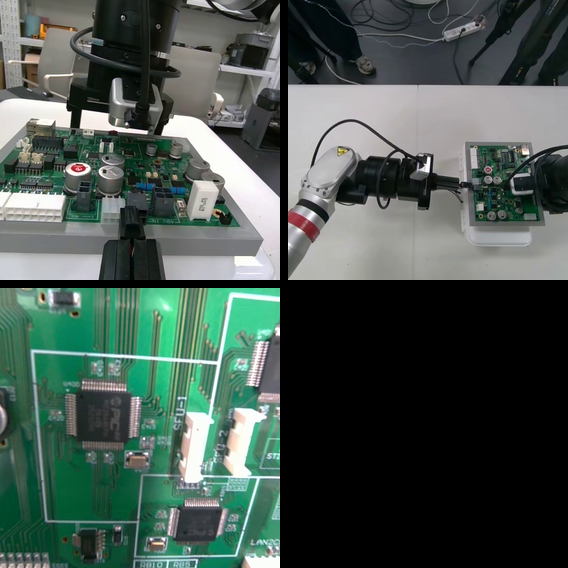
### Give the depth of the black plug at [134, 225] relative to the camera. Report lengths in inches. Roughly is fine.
5 inches

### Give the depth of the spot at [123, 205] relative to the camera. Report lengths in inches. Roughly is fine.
6 inches

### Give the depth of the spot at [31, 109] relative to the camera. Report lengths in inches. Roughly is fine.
28 inches

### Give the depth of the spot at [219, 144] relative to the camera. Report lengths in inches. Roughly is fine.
27 inches

